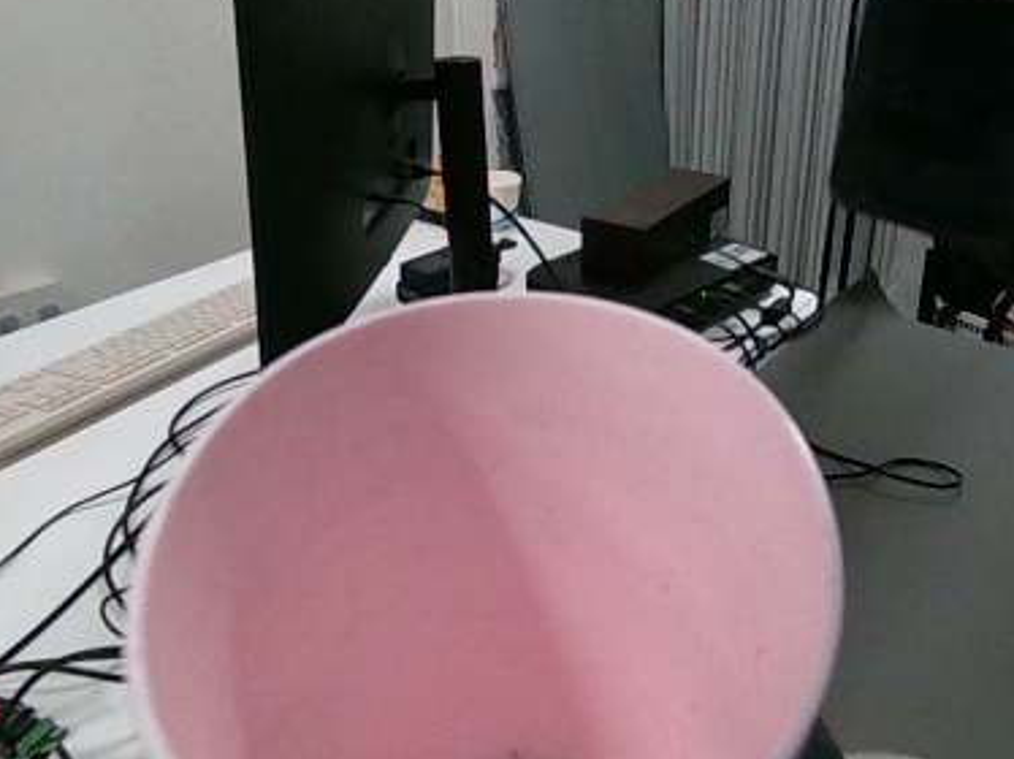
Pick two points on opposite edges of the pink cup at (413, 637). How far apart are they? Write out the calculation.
Physical size ≈ 6.9 cm
Edge pixels: (131, 637), (836, 637)
Size in the image = 836 − 131 = 705 px
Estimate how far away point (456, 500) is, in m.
0.152
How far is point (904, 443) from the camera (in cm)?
96.0
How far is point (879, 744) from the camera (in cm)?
64.0
